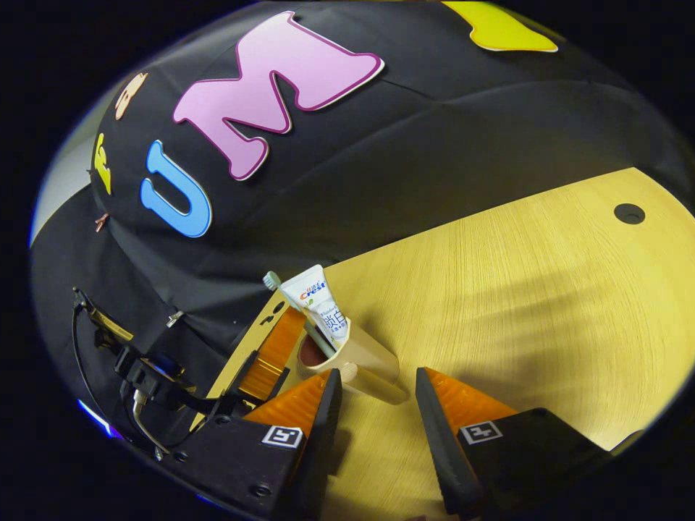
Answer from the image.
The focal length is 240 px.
Determine whether the surface at (389, 414) is positioned farther from the camera than the surface at (241, 166).
Options: No | Yes
No
Determine whether the surface at (504, 179) is positioned farther from the camera than the surface at (217, 297).
Options: No | Yes
No
Determine whether the surface at (218, 215) is positioned farther from the camera than the surface at (352, 430).
Options: No | Yes
Yes
How far into the scene is the surface at (230, 124), counting from the camera?
Options: 0.331 metres | 0.525 metres
0.331 metres
Roughly how far is the surface at (389, 414) from the surface at (241, 166) in the actual scene?
Options: 0.342 metres | 0.532 metres
0.532 metres
Tell me how far it is between the surface at (218, 215) and the surface at (352, 430).
Options: 0.316 metres | 0.088 metres | 0.598 metres | 0.167 metres
0.598 metres
I need the actual distance from the surface at (217, 297) to the surface at (504, 179), not the on-screen one.
Options: 0.104 metres | 0.490 metres | 0.225 metres | 1.065 metres
1.065 metres
